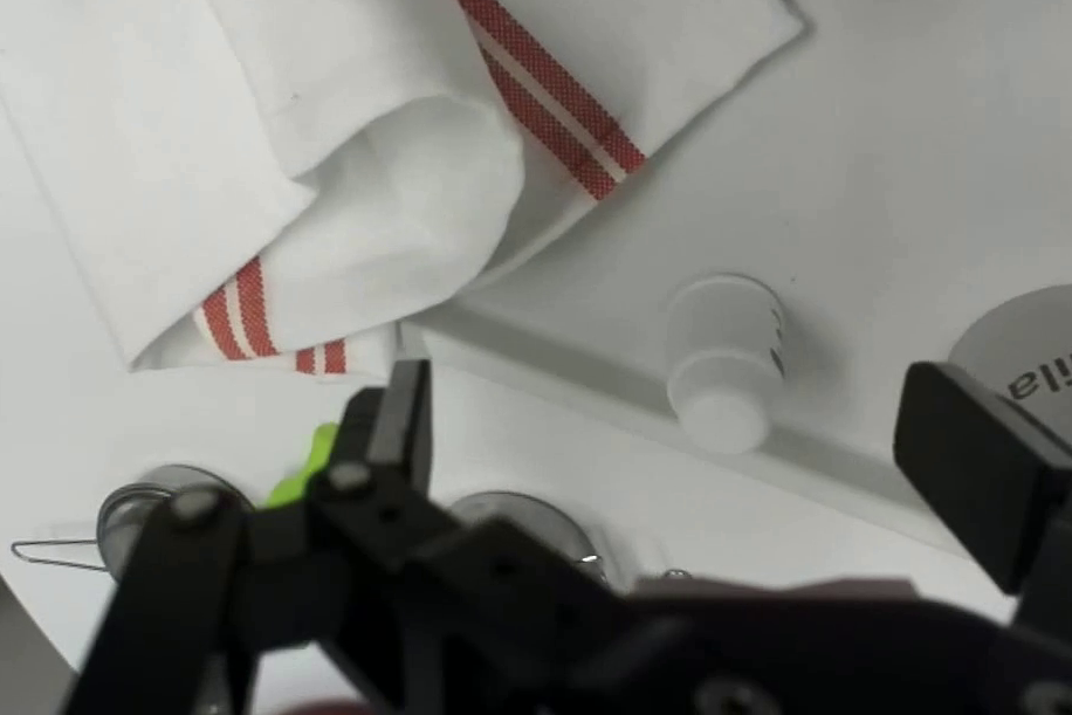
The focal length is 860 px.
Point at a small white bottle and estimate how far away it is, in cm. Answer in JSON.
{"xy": [725, 313], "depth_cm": 31.6}
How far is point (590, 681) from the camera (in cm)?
7.7
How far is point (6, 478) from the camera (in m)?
0.52
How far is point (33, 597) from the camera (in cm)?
55.2
